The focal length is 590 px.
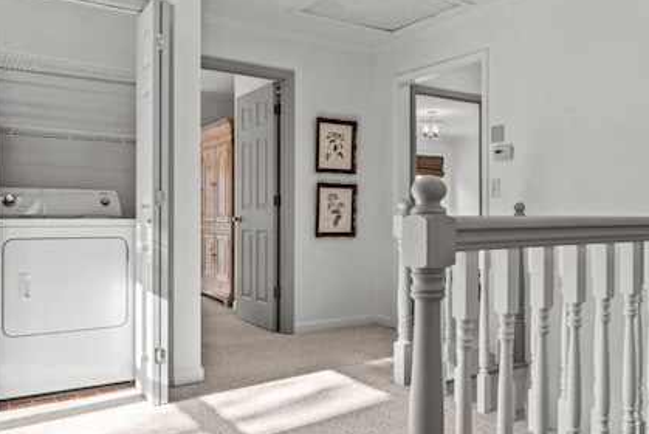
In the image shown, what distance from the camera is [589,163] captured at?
3.41 metres

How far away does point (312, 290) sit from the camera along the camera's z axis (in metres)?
4.97

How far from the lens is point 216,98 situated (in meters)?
7.38

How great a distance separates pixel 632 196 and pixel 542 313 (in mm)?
2184

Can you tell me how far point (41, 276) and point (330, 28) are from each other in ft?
9.42

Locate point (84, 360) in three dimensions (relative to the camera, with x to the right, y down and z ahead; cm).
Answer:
(-133, 80, 333)

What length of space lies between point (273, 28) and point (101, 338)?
2.74m

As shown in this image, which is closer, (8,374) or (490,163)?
(8,374)

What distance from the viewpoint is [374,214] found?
17.4 ft

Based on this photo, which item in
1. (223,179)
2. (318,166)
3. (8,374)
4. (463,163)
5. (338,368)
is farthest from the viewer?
(463,163)

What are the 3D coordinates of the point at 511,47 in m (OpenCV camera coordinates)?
(1.29, -1.16, 3.99)

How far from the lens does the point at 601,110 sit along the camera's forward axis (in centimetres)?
336

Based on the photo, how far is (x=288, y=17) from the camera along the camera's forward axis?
456cm

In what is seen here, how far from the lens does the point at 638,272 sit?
5.38 feet

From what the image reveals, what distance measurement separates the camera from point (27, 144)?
3.56 meters

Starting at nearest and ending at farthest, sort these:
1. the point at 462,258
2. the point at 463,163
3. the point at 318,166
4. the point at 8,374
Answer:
the point at 462,258 → the point at 8,374 → the point at 318,166 → the point at 463,163

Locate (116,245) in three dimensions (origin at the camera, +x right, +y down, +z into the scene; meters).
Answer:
(-1.18, 0.17, 3.43)

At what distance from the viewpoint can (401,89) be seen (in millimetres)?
5107

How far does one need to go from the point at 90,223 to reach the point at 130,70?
3.43 feet

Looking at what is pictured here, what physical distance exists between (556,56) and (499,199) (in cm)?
99

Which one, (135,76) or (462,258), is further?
(135,76)

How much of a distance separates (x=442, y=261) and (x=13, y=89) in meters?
3.22
